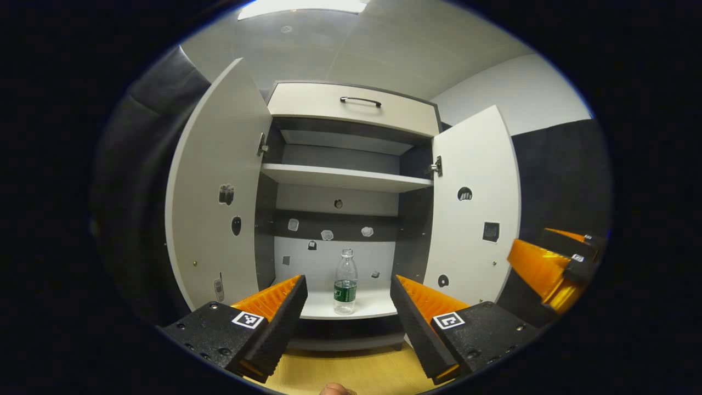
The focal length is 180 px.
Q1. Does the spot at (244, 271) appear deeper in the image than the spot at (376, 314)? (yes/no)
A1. no

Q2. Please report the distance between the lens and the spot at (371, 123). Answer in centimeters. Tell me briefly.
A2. Its depth is about 41.4 cm.

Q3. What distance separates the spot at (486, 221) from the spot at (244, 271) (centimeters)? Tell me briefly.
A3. It comes to 49.9 cm.

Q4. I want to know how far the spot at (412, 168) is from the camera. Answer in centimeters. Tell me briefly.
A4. Approximately 59.0 cm.

